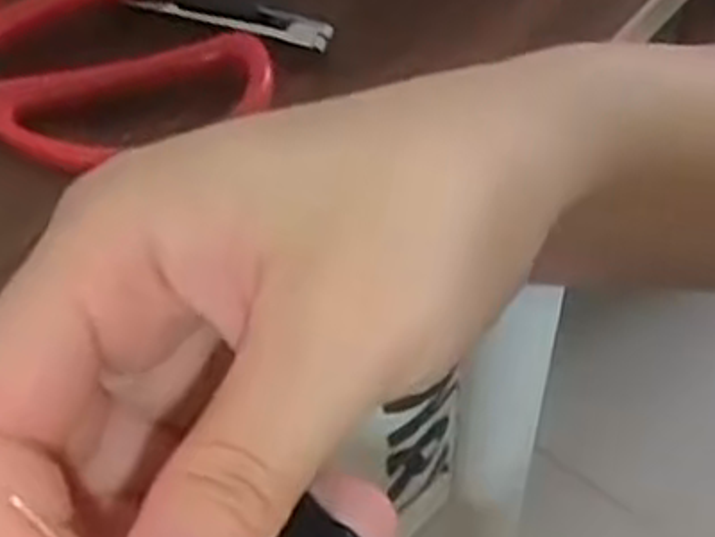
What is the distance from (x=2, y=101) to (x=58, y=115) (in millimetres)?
17

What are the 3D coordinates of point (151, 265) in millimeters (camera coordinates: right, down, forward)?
(-32, -1, 186)

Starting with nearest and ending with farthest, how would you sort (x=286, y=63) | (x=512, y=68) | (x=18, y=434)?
(x=18, y=434), (x=512, y=68), (x=286, y=63)

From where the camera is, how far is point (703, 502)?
1.01 meters

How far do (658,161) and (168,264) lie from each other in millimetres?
103

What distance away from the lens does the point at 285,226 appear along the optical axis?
19.0 centimetres

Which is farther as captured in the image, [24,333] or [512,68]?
[512,68]

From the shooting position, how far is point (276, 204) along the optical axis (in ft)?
0.62

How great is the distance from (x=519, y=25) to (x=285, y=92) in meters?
0.11

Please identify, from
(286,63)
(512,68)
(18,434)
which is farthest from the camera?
(286,63)

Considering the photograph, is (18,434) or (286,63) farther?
(286,63)

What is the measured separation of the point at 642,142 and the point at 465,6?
0.726 ft

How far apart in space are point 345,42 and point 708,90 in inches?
8.31

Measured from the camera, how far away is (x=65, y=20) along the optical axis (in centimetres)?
38.1

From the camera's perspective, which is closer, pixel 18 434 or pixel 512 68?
pixel 18 434

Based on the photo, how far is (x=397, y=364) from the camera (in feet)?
0.61

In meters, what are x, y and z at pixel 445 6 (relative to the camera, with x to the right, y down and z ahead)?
(0.033, -0.098, 0.438)

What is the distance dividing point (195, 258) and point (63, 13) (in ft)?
0.72

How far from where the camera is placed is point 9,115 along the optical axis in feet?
1.16

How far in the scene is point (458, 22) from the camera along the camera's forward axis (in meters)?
0.44

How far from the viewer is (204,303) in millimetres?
192

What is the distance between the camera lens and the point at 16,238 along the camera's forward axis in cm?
34.0

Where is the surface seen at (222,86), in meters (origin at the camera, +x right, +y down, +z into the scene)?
(-0.042, -0.056, 0.367)
